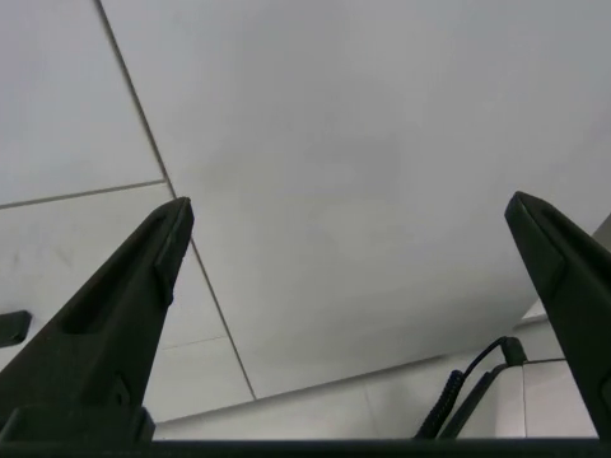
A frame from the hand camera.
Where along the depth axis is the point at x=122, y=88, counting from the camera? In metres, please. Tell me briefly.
The point at x=122, y=88 appears at a camera distance of 0.164 metres.
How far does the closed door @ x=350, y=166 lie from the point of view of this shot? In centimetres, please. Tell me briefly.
In this image, the depth of the closed door @ x=350, y=166 is roughly 22.2 centimetres.
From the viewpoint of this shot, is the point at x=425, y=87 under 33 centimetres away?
Yes.
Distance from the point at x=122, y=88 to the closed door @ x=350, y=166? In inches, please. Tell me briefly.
Measured point to point, the closed door @ x=350, y=166 and the point at x=122, y=88 are 4.4 inches apart.
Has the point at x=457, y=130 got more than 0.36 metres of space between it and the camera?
No.
